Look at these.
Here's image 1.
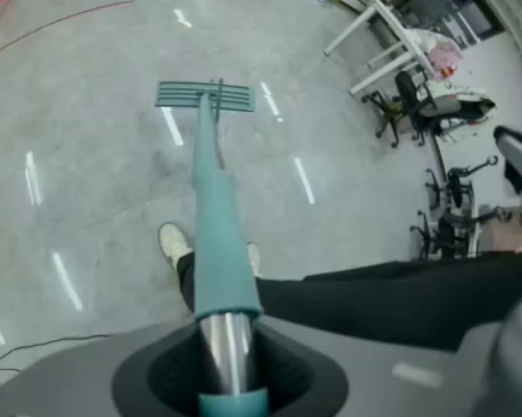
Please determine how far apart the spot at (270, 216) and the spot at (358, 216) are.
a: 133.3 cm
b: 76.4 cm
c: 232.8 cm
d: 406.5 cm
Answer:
b
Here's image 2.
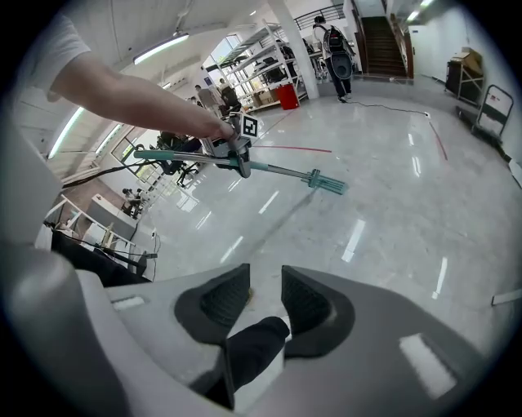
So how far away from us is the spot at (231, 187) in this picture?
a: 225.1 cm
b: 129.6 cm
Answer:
b
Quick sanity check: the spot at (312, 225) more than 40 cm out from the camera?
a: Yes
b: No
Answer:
a
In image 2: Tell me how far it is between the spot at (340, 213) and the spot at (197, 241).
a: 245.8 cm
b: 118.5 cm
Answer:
b
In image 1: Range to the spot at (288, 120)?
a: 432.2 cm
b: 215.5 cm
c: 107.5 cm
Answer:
c
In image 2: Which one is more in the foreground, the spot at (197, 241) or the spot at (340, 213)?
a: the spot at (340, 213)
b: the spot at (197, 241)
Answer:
a
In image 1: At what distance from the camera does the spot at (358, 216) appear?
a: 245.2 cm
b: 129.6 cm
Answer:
b
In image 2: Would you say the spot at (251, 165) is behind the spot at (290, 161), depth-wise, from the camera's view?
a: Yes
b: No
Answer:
b
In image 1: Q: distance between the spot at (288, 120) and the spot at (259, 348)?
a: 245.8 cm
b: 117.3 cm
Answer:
b
